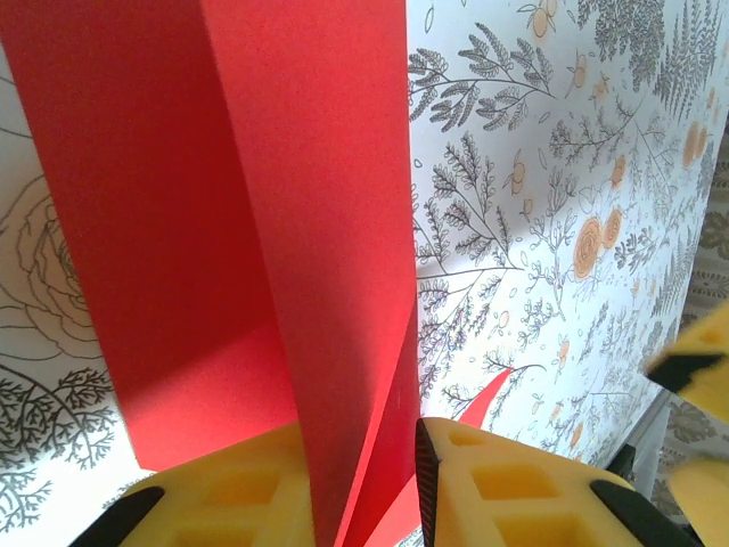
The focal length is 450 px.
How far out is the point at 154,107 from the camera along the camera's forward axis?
0.083 m

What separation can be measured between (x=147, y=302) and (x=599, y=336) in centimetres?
32.7

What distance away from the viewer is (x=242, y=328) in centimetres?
10.6

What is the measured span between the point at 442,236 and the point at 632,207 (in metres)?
0.225

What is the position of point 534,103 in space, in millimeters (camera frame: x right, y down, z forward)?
(72, -74, 191)

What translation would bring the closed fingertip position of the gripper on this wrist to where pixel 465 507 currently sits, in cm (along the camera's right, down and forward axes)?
(1.1, -0.3, -3.5)

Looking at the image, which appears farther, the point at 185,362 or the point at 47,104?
the point at 185,362

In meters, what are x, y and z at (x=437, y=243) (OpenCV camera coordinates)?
(0.026, -0.011, 0.165)

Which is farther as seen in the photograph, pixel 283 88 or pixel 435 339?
pixel 435 339

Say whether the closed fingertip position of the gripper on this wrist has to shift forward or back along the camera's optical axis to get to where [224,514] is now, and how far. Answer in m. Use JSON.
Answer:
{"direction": "back", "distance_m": 0.037}

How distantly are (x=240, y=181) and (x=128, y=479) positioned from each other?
0.074 metres

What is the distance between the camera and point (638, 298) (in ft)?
1.255

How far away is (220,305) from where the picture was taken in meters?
0.102

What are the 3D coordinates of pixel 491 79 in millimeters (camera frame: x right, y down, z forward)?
(46, -73, 166)

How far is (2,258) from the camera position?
78 mm

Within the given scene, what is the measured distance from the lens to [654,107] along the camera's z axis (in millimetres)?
302

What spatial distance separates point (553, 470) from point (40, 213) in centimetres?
9.7

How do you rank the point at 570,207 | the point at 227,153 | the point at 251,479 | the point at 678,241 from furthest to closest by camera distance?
the point at 678,241
the point at 570,207
the point at 227,153
the point at 251,479

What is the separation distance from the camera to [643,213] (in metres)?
0.338

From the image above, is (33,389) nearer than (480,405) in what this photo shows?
Yes

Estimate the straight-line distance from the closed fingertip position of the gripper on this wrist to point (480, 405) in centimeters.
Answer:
13.9

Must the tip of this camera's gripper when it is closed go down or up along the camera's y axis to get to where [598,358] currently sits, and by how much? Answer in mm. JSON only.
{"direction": "down", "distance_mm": 31}

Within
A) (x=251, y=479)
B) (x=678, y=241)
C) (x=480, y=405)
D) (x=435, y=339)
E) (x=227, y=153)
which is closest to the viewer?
(x=251, y=479)

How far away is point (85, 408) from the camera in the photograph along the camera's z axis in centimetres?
9.3

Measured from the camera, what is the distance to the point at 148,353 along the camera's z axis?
9.6cm

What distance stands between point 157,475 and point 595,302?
11.99 inches

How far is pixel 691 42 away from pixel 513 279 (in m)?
0.271
